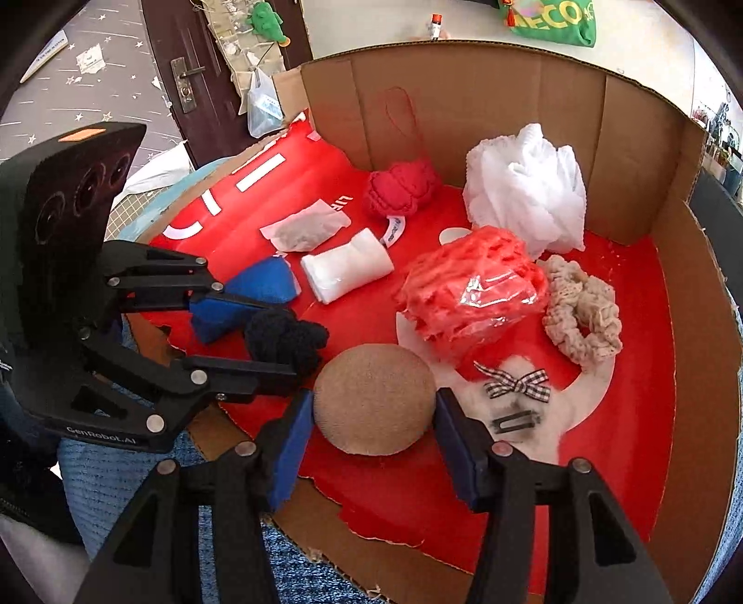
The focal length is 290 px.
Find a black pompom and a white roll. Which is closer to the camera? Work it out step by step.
Black pompom: at (277, 336), depth ~ 12.0 cm
White roll: at (342, 269), depth ~ 15.8 cm
Comparison: 12.0 < 15.8
Closer to the camera: black pompom
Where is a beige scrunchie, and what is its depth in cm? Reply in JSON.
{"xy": [584, 300], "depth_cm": 12.0}
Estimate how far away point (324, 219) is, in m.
0.211
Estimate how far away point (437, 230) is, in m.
0.196
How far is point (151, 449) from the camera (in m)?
0.070
